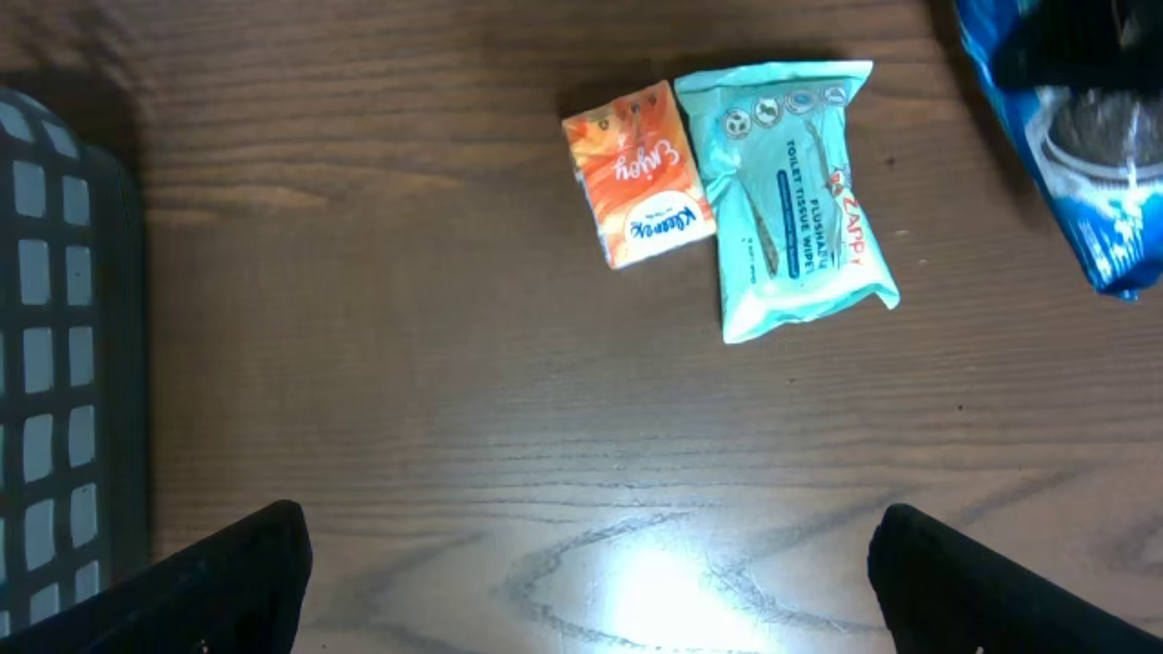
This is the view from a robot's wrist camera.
Splitting the image with a vertical line between the teal pack at [802, 262] and the blue Oreo pack at [1083, 133], is the blue Oreo pack at [1083, 133] in the left or right part?
A. right
B. left
Answer: A
If the robot must leave behind whichever item appears nearer the bottom of the photo, which of the blue Oreo pack at [1083, 133] or the teal pack at [802, 262] does it take?
A. the blue Oreo pack
B. the teal pack
Answer: A
In this photo, which edge of the teal pack at [802, 262] faces toward the orange packet at [627, 137]: left or right?
A. left
B. right
Answer: A
If the image is turned a quarter turn clockwise, does the orange packet at [627, 137] end up higher or lower than the blue Oreo pack at [1083, 133]?
A. higher
B. lower
Answer: A
